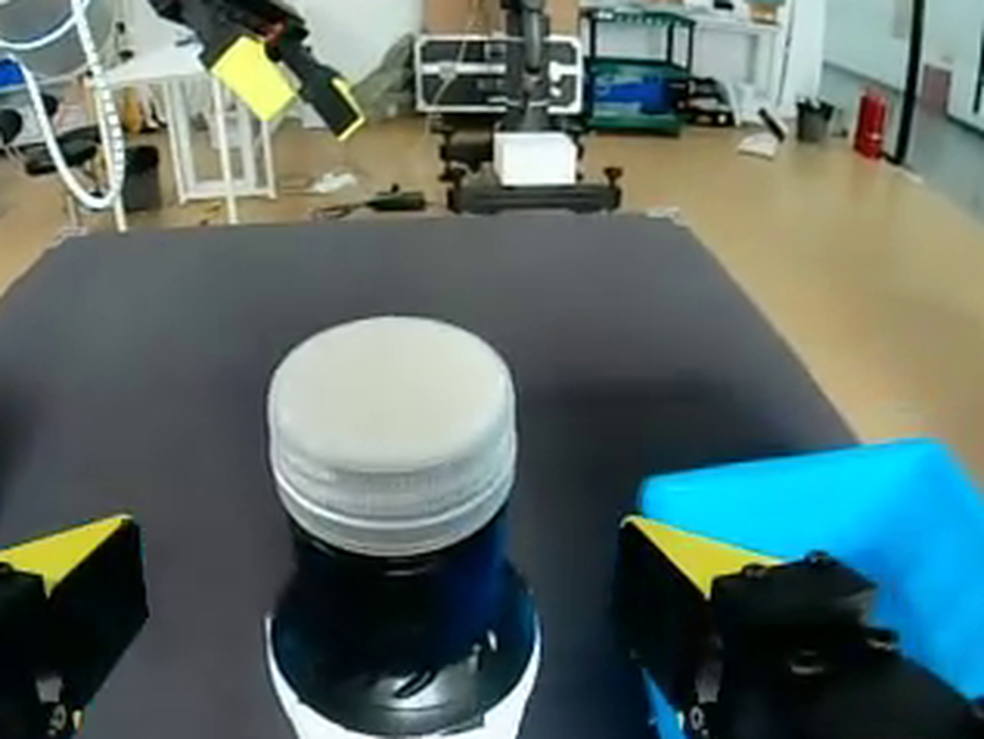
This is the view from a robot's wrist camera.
distance camera the cap at (386, 411) about 3.8 inches
Would the cap at (386, 411) make it through a 2.7 inches-wide passage? Return a boolean. true
